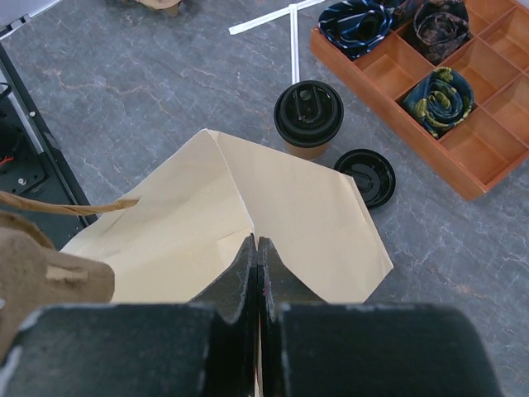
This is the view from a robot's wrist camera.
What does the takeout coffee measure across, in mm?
89 millimetres
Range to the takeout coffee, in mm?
402 millimetres
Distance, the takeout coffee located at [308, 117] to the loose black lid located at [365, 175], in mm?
137 millimetres
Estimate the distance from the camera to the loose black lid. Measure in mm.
475 millimetres
